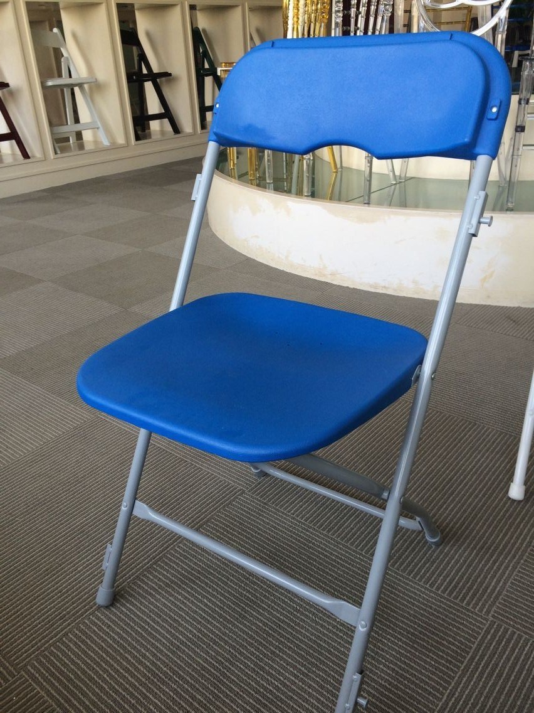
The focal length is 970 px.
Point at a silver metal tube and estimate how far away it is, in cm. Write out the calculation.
Position in the image: (413, 439)
Edge pixels: (340, 712), (486, 156)
Size in pixels = √((486 − 340)² + (712 − 156)²) = 575 px
True size ≈ 64.7 cm
Distance = focal length × true size / size in pixels = 970 × 64.7 / 575 = 109.1 cm
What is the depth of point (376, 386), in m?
1.059
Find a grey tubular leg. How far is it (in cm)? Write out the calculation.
Position in the image: (146, 437)
Edge pixels: (103, 604), (214, 145)
Size in pixels = √((214 − 103)² + (604 − 145)²) = 472 px
True size ≈ 62.3 cm
Distance = focal length × true size / size in pixels = 970 × 62.3 / 472 = 128.0 cm
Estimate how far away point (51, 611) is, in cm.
128.9
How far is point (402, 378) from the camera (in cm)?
107.3
